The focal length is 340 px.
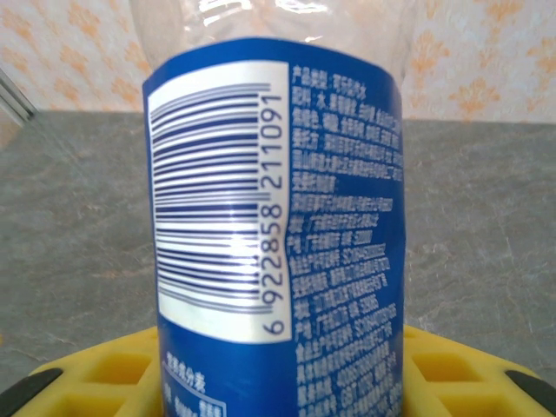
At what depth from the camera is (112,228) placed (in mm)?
466

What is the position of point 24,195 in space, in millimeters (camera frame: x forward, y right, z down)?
(542, -414, -17)

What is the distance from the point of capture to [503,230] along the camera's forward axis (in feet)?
1.205

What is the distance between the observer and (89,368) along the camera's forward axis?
0.066 m

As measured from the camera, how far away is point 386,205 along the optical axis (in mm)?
64

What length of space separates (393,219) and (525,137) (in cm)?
48.5

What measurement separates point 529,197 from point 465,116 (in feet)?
0.482

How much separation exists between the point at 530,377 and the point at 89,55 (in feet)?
2.272

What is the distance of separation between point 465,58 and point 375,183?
44.5 cm

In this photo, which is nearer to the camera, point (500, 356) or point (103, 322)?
point (500, 356)

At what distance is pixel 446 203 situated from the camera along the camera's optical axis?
1.309ft

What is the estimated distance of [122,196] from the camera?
1.640 ft

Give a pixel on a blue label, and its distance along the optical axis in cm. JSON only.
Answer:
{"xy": [273, 234], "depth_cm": 5.1}

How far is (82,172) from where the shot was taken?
0.552m

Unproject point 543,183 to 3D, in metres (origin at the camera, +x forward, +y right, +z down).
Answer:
(0.393, 0.306, -0.026)

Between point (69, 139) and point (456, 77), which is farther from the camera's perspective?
point (69, 139)

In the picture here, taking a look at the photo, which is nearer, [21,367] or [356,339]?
[356,339]

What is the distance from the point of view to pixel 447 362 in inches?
2.78
